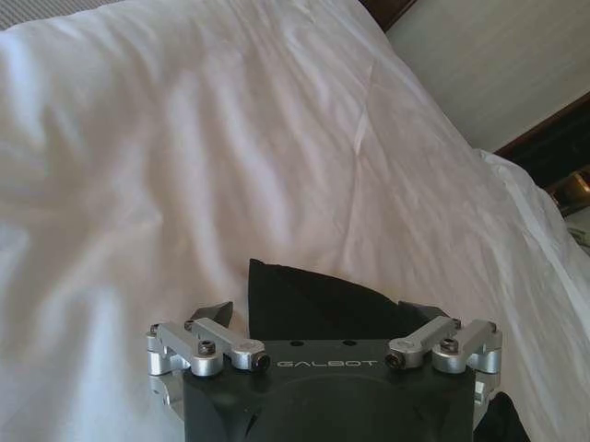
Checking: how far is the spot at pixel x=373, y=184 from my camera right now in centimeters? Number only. 44.9
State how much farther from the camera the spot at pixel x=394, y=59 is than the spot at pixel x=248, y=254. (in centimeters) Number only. 82.2
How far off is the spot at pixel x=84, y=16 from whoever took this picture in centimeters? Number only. 28.8
